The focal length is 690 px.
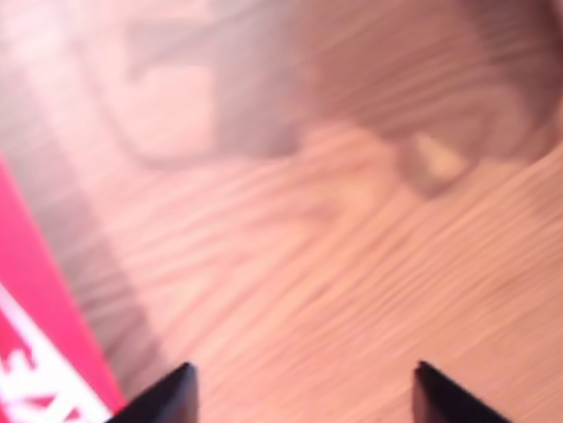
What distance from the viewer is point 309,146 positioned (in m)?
0.264

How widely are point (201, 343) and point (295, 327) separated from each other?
0.038 m

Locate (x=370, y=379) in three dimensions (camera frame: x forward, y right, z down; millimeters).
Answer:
(269, 35, 66)

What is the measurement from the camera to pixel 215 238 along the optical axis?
269mm

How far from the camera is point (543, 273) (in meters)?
0.262

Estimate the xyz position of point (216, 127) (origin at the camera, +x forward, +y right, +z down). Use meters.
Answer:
(0.266, -0.025, -0.032)

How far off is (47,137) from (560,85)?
0.638ft

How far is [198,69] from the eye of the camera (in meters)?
0.265

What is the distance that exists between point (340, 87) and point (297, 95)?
0.053ft

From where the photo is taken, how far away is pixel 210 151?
0.875 feet

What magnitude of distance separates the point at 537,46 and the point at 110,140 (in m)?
0.164

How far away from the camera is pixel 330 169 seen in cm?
26.4

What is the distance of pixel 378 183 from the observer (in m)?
0.263

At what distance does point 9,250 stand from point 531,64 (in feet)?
0.650

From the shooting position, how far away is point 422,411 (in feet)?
0.396

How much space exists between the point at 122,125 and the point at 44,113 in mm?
30

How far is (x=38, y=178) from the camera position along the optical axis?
27.2 cm

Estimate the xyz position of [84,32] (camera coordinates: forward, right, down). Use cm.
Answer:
(26.7, -7.4, -6.8)
